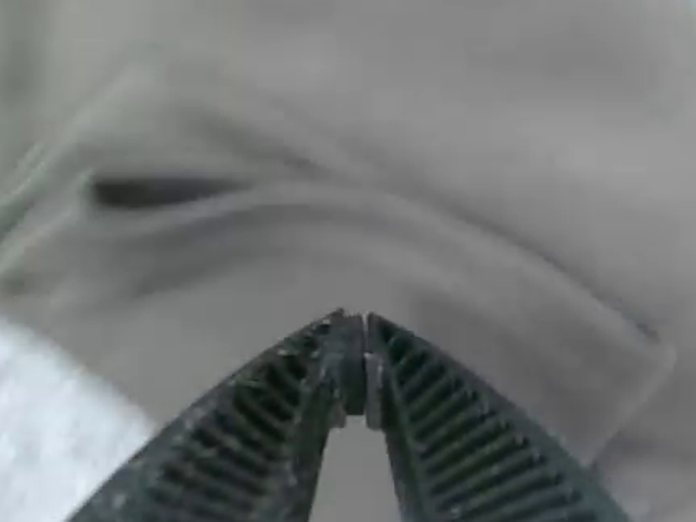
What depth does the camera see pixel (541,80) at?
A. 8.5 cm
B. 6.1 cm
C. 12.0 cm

C.

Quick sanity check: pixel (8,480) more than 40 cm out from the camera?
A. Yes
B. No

B.

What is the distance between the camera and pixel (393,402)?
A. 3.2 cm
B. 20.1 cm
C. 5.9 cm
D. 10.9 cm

D.

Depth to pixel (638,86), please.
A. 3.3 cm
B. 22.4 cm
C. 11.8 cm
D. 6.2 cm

C.

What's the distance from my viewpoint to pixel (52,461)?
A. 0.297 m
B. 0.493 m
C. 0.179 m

C.

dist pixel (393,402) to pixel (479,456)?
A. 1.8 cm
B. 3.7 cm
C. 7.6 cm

A.

